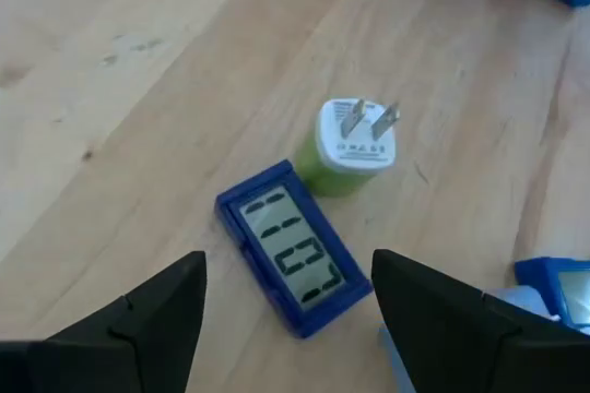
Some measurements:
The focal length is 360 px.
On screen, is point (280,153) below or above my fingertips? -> above
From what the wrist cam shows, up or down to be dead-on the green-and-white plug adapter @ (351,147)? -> up
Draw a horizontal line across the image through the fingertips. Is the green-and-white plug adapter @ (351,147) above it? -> yes
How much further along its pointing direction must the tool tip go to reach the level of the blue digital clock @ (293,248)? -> 1.0 inches
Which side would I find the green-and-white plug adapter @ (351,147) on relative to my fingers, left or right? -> right
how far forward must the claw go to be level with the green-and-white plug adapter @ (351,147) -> 1.2 inches
